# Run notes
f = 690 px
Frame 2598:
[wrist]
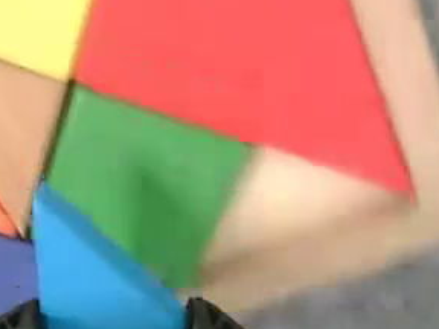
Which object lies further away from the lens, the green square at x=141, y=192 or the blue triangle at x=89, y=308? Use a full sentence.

Given the green square at x=141, y=192 and the blue triangle at x=89, y=308, the farther one from the lens is the green square.

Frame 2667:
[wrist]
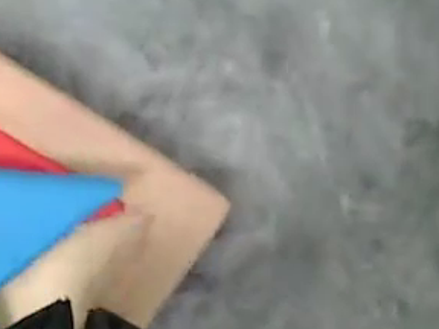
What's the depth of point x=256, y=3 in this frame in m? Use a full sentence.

The estimated depth of point x=256, y=3 from the camera is 0.124 meters.

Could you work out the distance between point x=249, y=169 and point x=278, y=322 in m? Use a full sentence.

The estimated distance from point x=278, y=322 to point x=249, y=169 is 0.032 meters.

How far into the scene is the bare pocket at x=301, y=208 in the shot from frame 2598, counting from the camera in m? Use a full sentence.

In camera coordinates, the bare pocket at x=301, y=208 in the shot from frame 2598 has a depth of 0.154 meters.

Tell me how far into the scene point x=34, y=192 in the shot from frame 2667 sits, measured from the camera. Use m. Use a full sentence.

In camera coordinates, point x=34, y=192 in the shot from frame 2667 has a depth of 0.109 meters.

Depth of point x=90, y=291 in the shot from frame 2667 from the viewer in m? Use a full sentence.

Measured from the camera, point x=90, y=291 in the shot from frame 2667 is 0.124 meters away.

